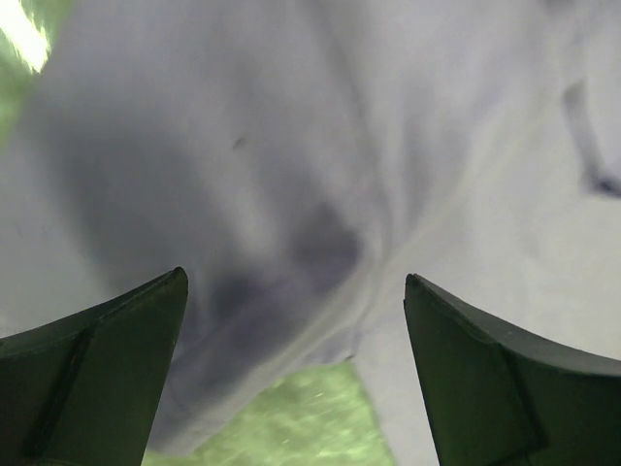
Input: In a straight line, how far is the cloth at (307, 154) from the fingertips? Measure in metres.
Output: 0.051
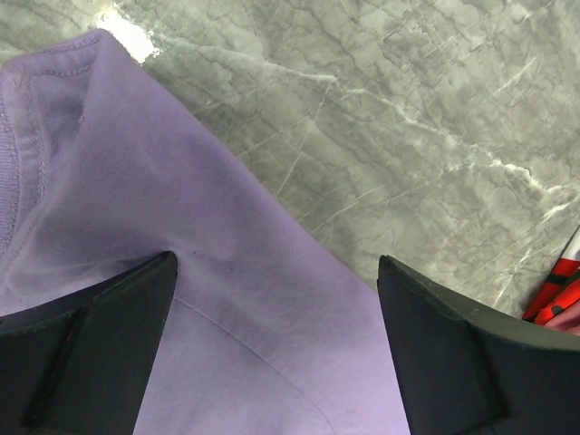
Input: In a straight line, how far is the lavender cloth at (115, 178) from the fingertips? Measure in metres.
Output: 0.070
